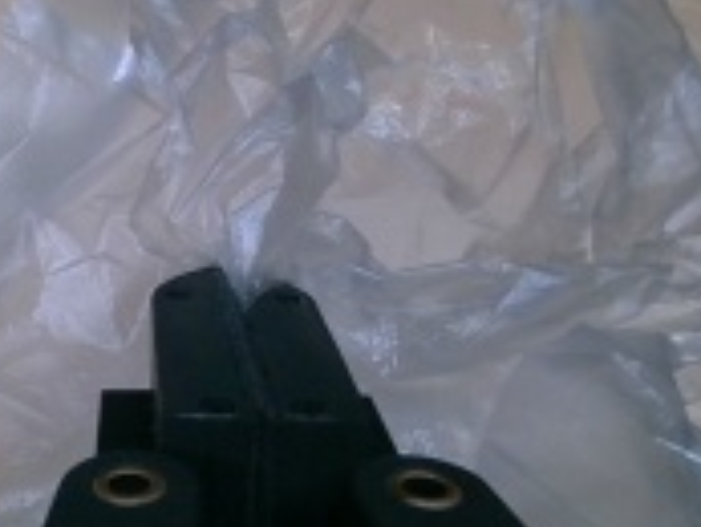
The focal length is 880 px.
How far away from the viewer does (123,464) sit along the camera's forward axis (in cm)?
7.3

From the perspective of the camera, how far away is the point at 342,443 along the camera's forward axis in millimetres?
82

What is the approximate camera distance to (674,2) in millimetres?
388

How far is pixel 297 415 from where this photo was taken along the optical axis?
0.08m

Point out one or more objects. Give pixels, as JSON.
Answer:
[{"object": "clear plastic bag", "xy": [423, 164]}]

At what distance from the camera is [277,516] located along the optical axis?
80 millimetres
